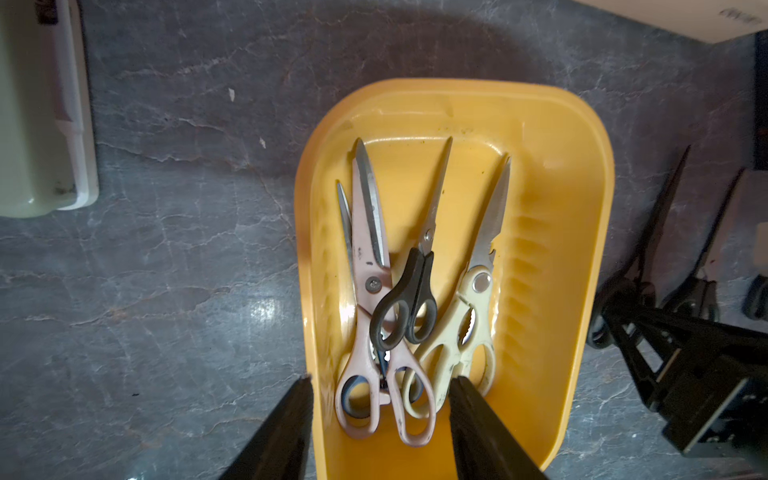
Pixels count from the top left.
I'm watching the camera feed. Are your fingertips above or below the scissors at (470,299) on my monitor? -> below
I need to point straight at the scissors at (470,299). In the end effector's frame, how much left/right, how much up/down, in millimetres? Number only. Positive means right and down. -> [68, 43]
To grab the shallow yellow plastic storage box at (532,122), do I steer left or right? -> right
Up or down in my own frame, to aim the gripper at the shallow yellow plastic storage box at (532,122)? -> up
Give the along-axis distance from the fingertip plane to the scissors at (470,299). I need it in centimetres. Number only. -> 10.1
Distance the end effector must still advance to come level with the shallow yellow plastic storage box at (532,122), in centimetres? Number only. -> 9.8
